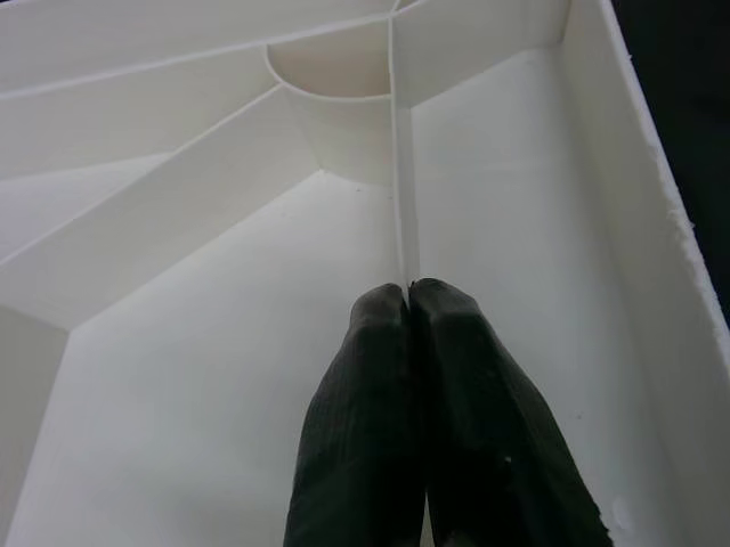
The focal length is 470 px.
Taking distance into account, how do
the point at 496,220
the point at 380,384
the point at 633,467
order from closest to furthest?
the point at 380,384 < the point at 633,467 < the point at 496,220

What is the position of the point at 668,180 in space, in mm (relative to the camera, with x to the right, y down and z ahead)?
(52, -17, 80)

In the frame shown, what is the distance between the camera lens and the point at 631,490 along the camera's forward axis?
3.80 inches

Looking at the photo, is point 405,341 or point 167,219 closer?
point 405,341

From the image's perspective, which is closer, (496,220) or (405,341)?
(405,341)

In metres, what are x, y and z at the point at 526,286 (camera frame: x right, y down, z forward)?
(0.042, 0.003, 0.125)

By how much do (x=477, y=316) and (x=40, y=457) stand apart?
16.4cm

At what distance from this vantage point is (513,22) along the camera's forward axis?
0.146 metres

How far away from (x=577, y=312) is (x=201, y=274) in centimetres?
12.2

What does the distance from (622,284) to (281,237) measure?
0.105 metres

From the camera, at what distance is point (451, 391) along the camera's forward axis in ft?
0.204

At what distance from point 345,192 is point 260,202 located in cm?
3.0

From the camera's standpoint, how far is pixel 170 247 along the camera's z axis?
0.160 metres

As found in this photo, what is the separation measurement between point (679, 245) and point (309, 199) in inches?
4.50

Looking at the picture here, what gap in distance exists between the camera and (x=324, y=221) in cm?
15.7

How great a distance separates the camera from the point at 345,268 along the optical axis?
0.148m

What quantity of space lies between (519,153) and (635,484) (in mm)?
96

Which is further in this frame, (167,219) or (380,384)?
(167,219)

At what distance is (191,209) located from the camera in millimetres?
152

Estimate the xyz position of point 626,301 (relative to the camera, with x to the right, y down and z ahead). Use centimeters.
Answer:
(6.3, 0.6, 11.2)

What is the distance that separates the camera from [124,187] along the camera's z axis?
0.147 metres

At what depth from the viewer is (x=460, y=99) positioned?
0.525ft

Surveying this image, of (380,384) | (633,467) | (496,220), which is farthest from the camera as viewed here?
(496,220)
